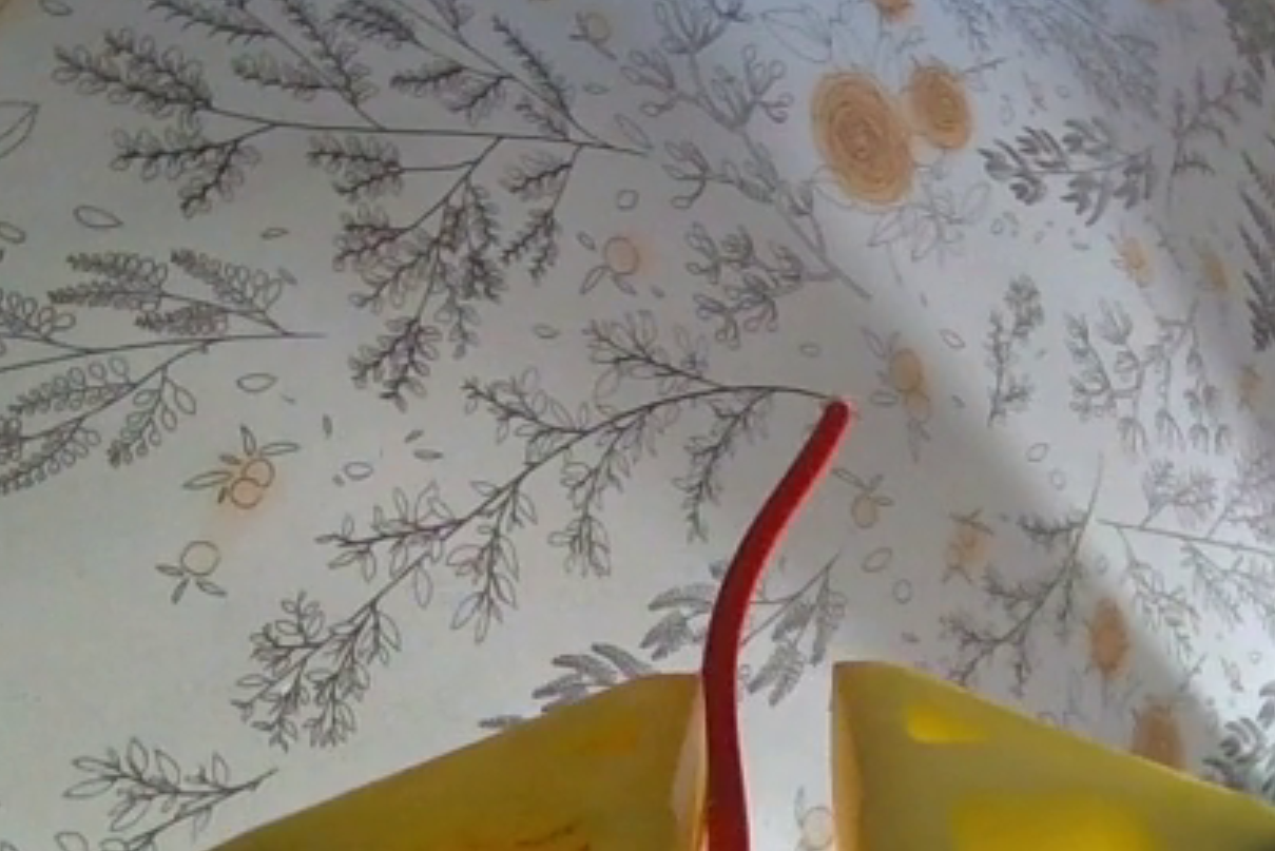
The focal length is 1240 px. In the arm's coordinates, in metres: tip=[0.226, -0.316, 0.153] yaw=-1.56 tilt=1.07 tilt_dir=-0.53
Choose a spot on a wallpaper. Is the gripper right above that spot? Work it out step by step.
Wallpaper: at (333, 188)
Where the gripper would land: (158, 763)
Gap right in the image ≈ 0.014 m
Gap up in the image ≈ 0.101 m
Image right, in the arm's axes = (cos(yaw), sin(yaw)) = (cos(-1.56), sin(-1.56)) = (0.011, -1.000)
Image up, in the arm's axes = (-sin(yaw), cos(yaw)) = (1.000, 0.011)
Move = gap right * image right + gap up * image up = 0.014 * (0.011, -1.000) + 0.101 * (1.000, 0.011) = (0.101, -0.013) m
Goal = tip + move = (0.226, -0.316) + (0.101, -0.013) = (0.327, -0.329) m
Length of the move = sqrt(0.101^2 + (-0.013)^2) = 0.102 m
Lined up (within 0.02 m)? 0.102 >= 0.02, so no
